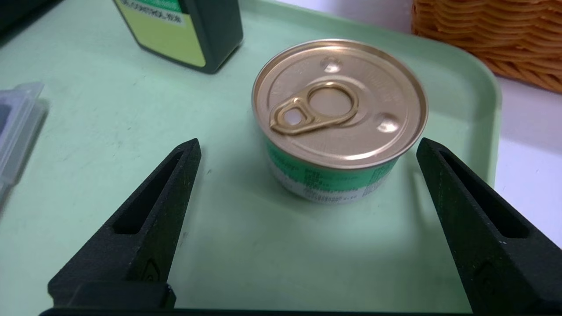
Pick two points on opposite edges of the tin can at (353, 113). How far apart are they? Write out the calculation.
True span ≈ 6.5 cm
Edge pixels: (266, 141), (423, 92)
Apparent span = √((423 − 266)² + (141 − 92)²) = 164 px
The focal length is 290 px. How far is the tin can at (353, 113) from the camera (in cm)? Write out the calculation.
Depth = focal length × true span ÷ apparent span = 290 × 6.5 ÷ 164 = 11.5 cm
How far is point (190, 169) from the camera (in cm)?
11.9
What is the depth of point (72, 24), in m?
0.205
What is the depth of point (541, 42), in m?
0.144
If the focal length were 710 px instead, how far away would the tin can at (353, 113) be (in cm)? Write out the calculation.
Depth = focal length × true span ÷ apparent span = 710 × 6.5 ÷ 164 = 28.1 cm
